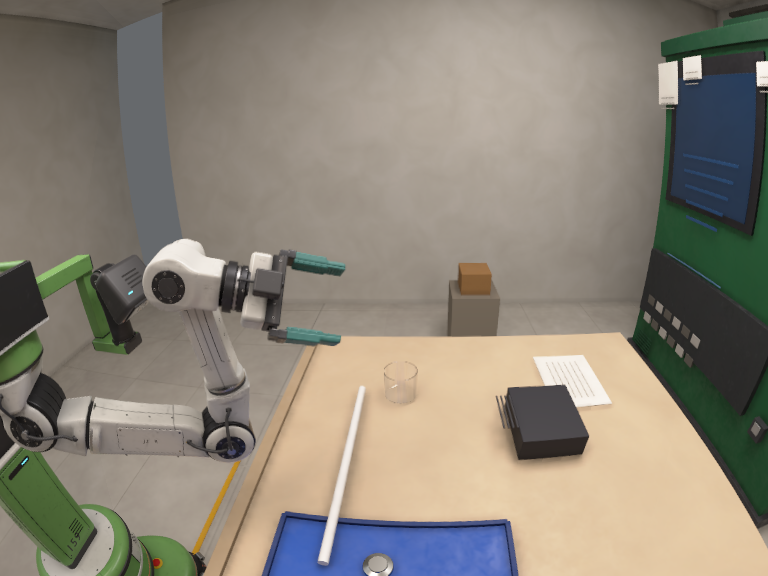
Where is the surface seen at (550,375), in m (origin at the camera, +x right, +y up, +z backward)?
(0.550, -0.289, -1.162)

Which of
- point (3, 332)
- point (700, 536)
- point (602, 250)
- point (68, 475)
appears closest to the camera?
point (3, 332)

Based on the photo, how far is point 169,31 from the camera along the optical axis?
8.436ft

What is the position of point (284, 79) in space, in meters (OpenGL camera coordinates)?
(-0.814, 1.706, -2.746)

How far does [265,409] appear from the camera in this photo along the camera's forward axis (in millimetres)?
2165

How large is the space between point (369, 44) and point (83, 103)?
2730 millimetres

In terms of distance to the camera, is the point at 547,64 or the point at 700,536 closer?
the point at 700,536

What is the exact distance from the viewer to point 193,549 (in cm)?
124.2

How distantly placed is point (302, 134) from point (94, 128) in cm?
217.5

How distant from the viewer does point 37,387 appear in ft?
1.434

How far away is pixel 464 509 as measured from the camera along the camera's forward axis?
742 mm

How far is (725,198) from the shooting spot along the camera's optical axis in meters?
1.379

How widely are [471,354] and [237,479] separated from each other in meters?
1.309

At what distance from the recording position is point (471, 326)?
99.60 inches

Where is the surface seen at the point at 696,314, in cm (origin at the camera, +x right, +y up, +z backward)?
(177.4, -15.0, -166.6)

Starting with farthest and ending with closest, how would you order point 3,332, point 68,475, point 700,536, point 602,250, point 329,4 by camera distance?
point 602,250, point 329,4, point 68,475, point 700,536, point 3,332

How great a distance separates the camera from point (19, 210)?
2009mm

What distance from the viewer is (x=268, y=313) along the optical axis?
1.540 ft

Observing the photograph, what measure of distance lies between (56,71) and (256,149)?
83.93 inches

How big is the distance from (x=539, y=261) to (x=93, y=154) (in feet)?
14.210

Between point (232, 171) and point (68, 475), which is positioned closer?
point (68, 475)

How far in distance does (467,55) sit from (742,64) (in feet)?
6.608

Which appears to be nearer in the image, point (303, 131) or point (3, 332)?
point (3, 332)
